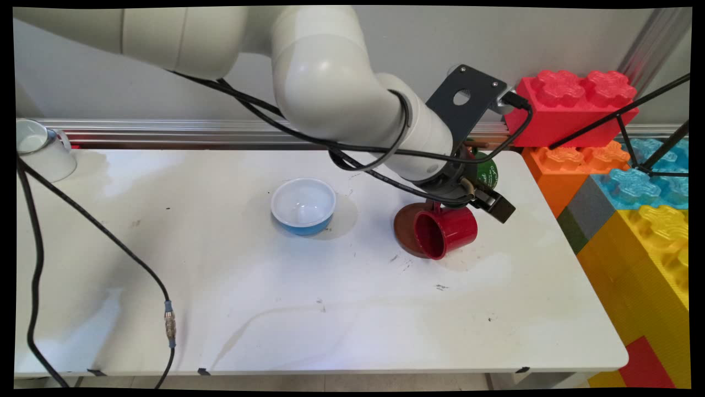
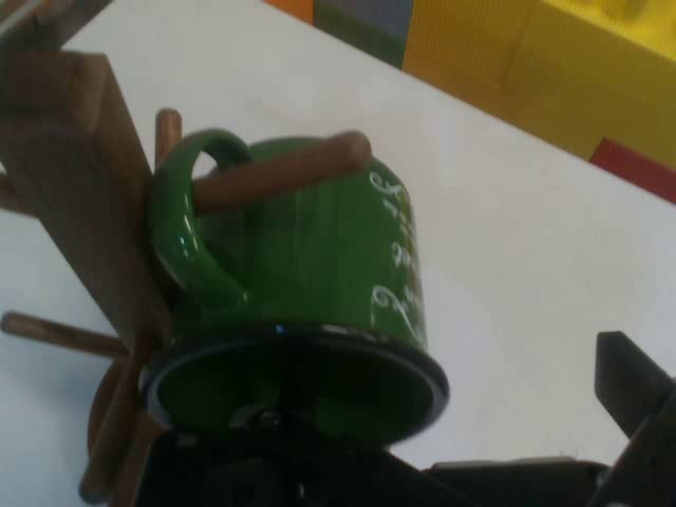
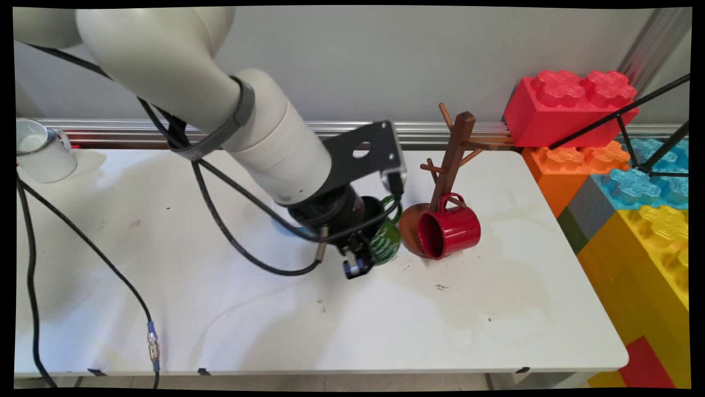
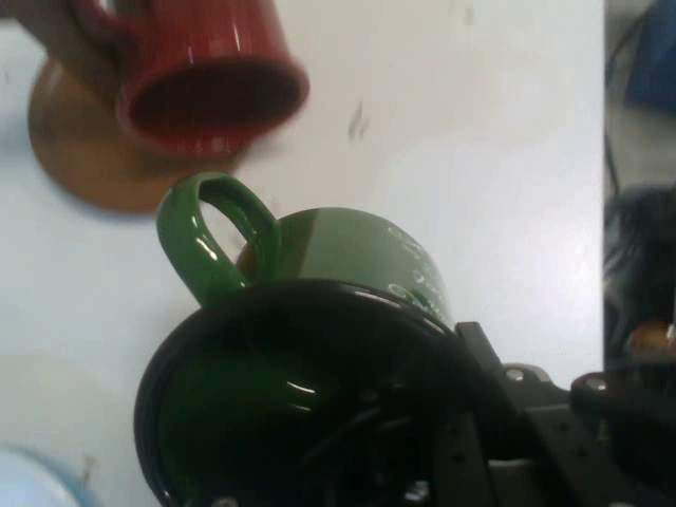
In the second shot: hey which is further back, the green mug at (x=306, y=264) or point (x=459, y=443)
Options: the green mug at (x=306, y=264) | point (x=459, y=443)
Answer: point (x=459, y=443)
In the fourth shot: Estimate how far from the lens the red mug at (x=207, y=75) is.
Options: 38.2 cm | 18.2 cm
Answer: 38.2 cm
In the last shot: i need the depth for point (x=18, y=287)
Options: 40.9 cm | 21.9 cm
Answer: 40.9 cm
